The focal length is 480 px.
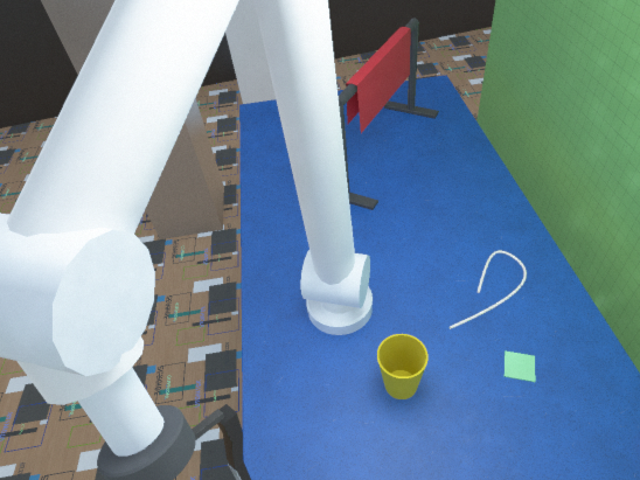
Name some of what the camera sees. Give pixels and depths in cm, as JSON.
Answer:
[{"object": "tile", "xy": [520, 366], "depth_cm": 80.6}, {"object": "cup", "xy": [403, 363], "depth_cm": 81.2}]

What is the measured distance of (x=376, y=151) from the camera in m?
1.281

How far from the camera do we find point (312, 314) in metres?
0.891

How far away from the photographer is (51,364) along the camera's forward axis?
0.980 ft

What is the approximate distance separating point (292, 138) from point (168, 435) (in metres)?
0.359

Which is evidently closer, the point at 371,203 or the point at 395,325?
the point at 395,325

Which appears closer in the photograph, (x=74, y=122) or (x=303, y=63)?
(x=74, y=122)

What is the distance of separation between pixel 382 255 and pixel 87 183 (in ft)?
2.516

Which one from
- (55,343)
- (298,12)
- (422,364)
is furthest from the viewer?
(422,364)

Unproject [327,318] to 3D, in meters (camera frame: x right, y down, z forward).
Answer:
(0.015, 0.145, 0.879)

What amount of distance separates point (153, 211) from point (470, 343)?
1.509 m

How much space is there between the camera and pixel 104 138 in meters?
0.314

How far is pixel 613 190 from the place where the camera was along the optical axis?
3.212ft

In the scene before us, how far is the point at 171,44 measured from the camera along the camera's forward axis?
0.330 metres

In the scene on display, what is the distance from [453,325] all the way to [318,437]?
0.318m

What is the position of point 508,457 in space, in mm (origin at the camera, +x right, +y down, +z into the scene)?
(288, 331, 709)

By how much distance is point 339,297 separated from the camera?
32.51 inches

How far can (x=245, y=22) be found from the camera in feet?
8.079
